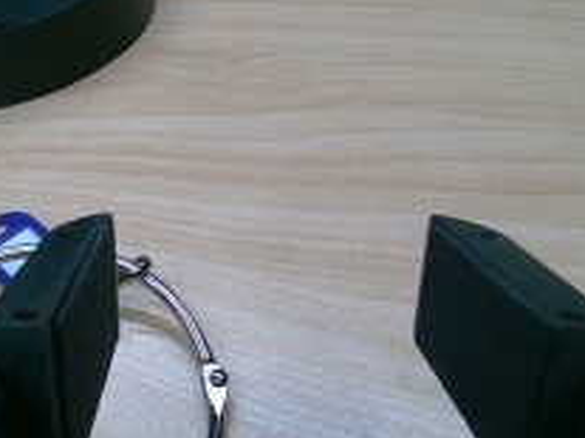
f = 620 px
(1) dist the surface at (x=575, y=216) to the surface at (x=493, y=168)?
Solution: Looks like 28 millimeters.
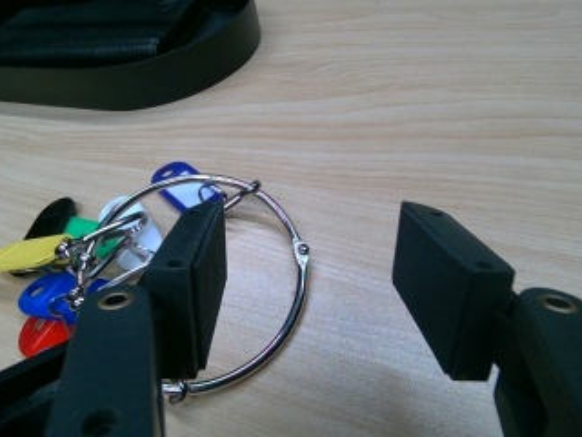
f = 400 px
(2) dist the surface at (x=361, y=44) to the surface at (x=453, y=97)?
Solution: Looks like 82 millimeters.
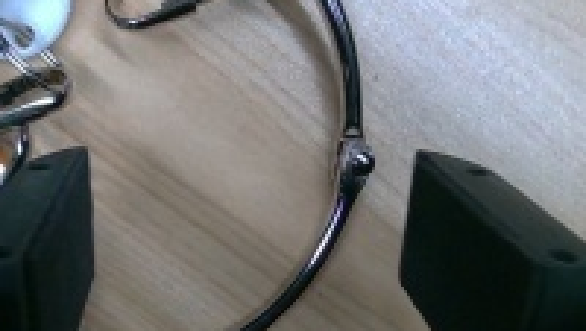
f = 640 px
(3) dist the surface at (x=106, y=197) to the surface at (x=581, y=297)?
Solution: Looks like 76 millimeters.
